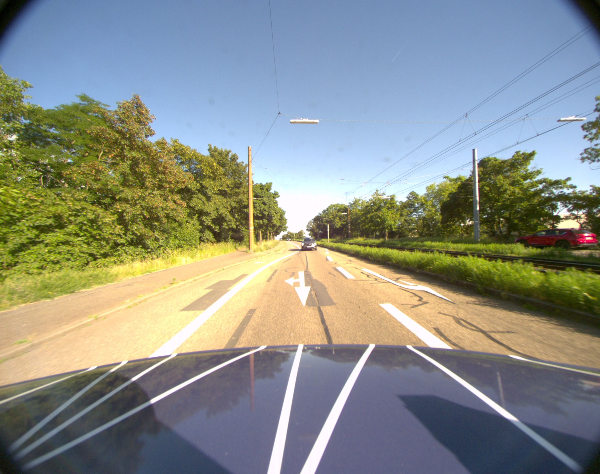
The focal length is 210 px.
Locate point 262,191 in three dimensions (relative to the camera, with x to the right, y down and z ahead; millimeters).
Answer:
(-4853, -5998, 26681)

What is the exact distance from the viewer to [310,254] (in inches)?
735

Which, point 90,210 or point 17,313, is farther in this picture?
point 90,210

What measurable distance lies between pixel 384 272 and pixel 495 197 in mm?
28666

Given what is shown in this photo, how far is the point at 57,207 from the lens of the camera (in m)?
8.53

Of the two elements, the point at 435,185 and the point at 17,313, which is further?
the point at 435,185

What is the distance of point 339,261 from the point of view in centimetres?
1281

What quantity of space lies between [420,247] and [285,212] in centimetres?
3331

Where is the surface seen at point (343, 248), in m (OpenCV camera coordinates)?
(4.12, 0.92, 20.33)

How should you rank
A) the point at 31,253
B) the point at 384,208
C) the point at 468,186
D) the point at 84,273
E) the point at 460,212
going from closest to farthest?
1. the point at 31,253
2. the point at 84,273
3. the point at 468,186
4. the point at 460,212
5. the point at 384,208

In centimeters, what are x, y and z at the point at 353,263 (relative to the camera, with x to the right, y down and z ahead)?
(294, 137, 1195)

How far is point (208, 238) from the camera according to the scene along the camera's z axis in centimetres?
2275

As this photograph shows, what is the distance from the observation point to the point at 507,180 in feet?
88.0

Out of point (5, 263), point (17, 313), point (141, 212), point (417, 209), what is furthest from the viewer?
point (417, 209)

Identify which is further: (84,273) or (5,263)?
(84,273)

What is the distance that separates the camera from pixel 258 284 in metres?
7.74

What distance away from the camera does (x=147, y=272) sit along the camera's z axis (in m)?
9.86

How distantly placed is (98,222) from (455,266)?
13.9 metres

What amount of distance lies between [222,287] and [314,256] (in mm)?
10199

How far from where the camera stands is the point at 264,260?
16.3 meters

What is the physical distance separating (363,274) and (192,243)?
45.7 ft

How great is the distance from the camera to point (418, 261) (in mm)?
8199

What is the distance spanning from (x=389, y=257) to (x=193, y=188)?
18088 millimetres
